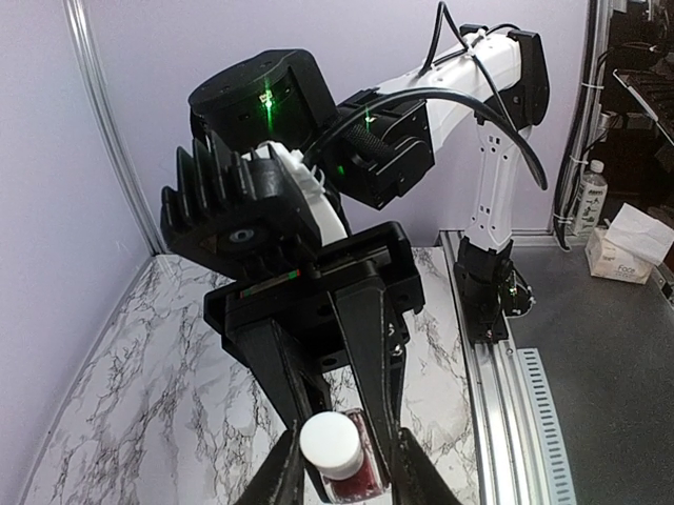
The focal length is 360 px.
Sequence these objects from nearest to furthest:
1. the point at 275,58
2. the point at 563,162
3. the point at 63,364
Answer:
the point at 275,58 < the point at 63,364 < the point at 563,162

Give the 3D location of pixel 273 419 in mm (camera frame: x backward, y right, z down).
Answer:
(-477, -102, 233)

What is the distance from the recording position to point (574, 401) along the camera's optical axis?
0.436m

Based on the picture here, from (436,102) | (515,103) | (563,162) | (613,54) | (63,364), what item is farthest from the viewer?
(563,162)

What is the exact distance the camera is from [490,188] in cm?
44.5

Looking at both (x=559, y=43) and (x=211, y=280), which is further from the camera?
(x=211, y=280)

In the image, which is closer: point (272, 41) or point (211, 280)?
point (272, 41)

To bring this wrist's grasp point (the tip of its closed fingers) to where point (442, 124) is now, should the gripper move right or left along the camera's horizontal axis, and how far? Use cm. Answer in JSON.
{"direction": "right", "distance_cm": 8.0}

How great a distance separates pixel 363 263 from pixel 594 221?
0.818 metres

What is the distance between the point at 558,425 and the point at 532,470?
0.085 m

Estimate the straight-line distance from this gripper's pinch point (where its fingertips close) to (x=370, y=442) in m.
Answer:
0.025

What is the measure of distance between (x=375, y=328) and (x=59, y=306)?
2.303ft

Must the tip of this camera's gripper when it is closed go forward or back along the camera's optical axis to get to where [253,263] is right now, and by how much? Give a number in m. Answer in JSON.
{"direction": "forward", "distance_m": 0.042}

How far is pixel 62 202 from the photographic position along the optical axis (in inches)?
21.74

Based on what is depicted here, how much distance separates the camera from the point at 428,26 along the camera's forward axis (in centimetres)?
51.7

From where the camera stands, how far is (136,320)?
2.152 feet

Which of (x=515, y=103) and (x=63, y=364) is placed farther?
(x=63, y=364)

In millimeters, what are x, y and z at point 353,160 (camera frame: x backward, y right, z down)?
(-221, 6, -63)

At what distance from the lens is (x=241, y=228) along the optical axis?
0.101 meters

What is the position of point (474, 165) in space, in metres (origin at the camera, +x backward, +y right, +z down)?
(-0.687, 0.271, -0.194)

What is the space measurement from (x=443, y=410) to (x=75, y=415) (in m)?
0.632

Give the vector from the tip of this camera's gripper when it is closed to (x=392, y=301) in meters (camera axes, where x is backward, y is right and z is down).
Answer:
(-0.083, 0.023, -0.032)

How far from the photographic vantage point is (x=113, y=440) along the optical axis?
0.444 m

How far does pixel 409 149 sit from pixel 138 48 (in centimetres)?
67.2

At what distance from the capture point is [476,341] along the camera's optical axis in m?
0.546

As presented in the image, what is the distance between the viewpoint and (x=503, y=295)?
22.90 inches

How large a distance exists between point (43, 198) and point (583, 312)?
1.045 metres
